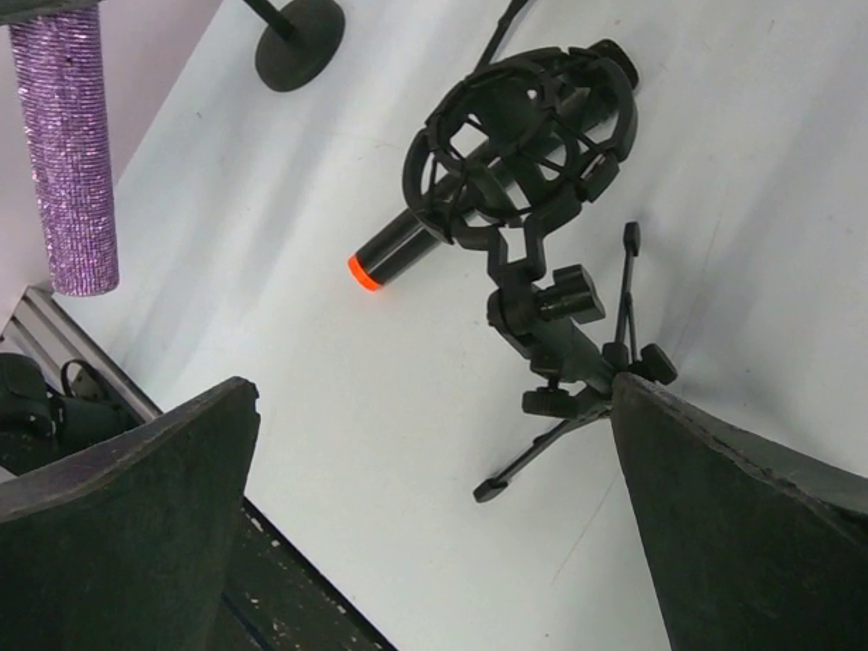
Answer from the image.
Measure the purple glitter mic at x=55, y=41 to the stand at x=305, y=34, straight line.
Options: 69.7 centimetres | 35.7 centimetres
Answer:
35.7 centimetres
Of the purple glitter mic and the stand at x=305, y=34, which one is farther from the camera?
Options: the purple glitter mic | the stand
Answer:
the stand
How long would the purple glitter mic be if I held it up to a ruler?
Options: 14.8 centimetres | 28.1 centimetres
Answer:
14.8 centimetres
